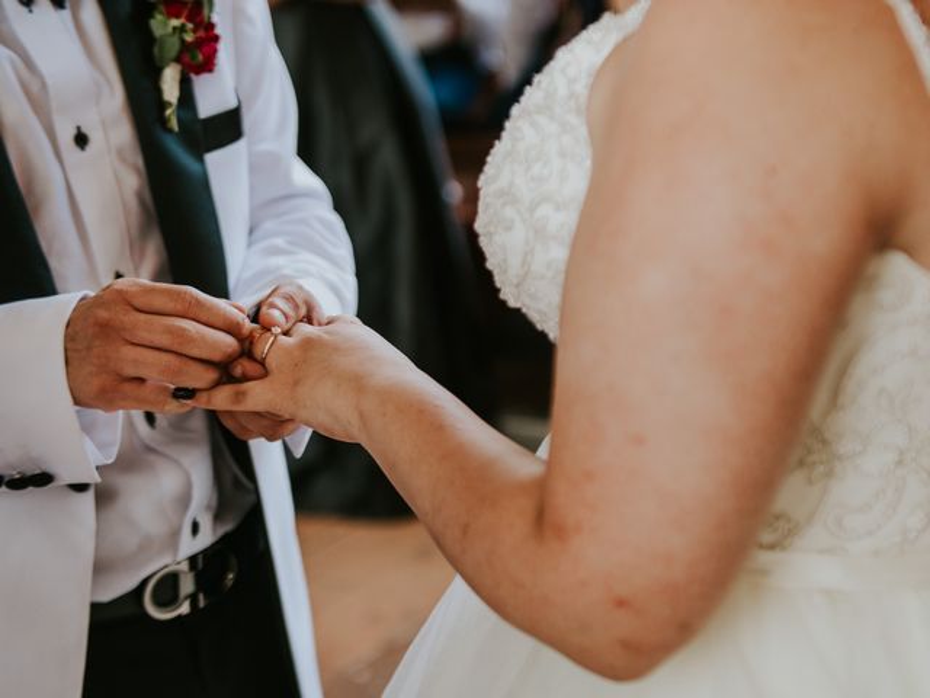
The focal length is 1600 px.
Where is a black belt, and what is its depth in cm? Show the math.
Position in the image: (189, 578)
Edges: (90, 621), (265, 537)
Size in the image = sqrt((265 - 90)^2 + (621 - 537)^2) = 194 px
Physical size: about 15.6 cm
Depth = focal length * physical size / size in the image = 1600 * 15.6 / 194 = 128.7 cm
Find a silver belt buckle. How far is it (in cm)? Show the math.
Position in the image: (183, 591)
Edges: (151, 617), (201, 560)
Size in the image = sqrt((201 - 151)^2 + (617 - 560)^2) = 76 px
Physical size: about 6.0 cm
Depth = focal length * physical size / size in the image = 1600 * 6.0 / 76 = 126.3 cm
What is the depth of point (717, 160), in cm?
84.5
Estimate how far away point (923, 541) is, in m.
1.00
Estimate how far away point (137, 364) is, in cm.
109.5
